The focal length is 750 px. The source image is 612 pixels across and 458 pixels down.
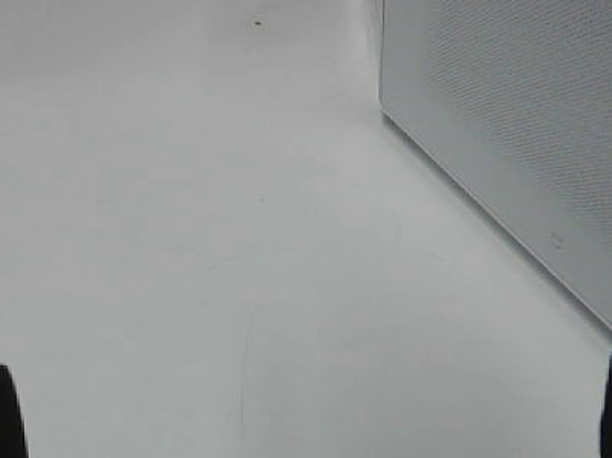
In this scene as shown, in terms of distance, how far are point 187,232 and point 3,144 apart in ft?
0.571

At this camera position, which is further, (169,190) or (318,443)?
(169,190)

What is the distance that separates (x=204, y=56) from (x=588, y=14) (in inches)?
14.05

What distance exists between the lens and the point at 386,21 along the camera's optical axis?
1.632ft

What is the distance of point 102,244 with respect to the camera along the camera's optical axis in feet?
1.606

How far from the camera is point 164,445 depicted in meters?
0.392

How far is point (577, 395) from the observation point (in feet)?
1.310

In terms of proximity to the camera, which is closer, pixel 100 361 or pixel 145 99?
pixel 100 361

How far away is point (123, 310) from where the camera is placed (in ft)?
1.485

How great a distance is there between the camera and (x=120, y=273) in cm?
47.3

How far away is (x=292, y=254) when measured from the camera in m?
0.476

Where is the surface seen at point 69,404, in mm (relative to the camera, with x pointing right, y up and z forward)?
(-129, -96, 411)

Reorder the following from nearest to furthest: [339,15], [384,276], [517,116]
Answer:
[517,116] → [384,276] → [339,15]

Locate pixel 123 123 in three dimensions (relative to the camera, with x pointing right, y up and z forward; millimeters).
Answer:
(-138, 80, 573)

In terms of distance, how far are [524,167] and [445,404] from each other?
0.141 meters

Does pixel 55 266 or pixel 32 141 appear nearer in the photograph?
pixel 55 266

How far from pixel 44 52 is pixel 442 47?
0.357m

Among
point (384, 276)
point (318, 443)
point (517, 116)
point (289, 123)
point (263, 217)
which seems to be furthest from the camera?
point (289, 123)

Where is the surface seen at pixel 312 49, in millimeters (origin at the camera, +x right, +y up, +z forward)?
(5, 149, 624)

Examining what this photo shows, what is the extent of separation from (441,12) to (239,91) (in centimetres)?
20.1

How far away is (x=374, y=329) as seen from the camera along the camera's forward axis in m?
0.434

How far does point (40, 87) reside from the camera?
608 millimetres

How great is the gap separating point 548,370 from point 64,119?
39.5 centimetres
